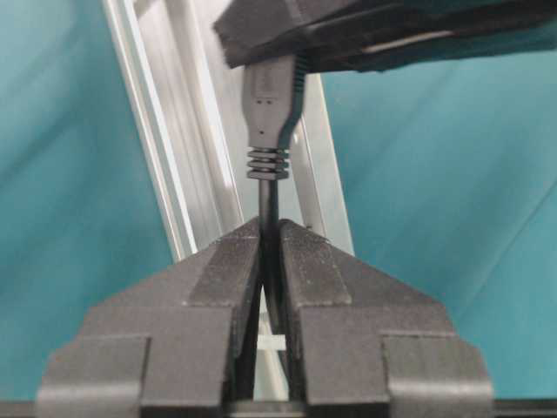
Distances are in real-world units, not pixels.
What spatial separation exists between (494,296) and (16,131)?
0.234 m

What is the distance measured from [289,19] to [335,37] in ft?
0.062

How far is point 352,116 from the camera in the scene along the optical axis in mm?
236

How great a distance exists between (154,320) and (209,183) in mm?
126

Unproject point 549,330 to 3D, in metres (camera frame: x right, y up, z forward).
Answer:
(0.153, -0.063, 0.314)

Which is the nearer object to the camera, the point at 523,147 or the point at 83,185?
the point at 83,185

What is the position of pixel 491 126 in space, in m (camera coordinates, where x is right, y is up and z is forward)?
(0.104, 0.044, 0.272)

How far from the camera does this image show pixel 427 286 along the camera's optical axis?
0.268 meters

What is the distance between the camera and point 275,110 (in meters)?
0.146

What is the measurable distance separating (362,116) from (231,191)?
0.229 feet

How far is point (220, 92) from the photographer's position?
201 mm

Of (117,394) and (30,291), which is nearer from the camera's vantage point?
(117,394)

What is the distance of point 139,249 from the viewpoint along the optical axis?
0.660 feet

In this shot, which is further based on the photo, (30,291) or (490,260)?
(490,260)

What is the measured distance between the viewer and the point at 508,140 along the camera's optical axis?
279 mm

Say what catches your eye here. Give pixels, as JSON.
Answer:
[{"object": "USB cable", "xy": [269, 187]}]

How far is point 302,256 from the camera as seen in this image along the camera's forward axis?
0.117 meters

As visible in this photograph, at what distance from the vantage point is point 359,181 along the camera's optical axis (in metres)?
0.242
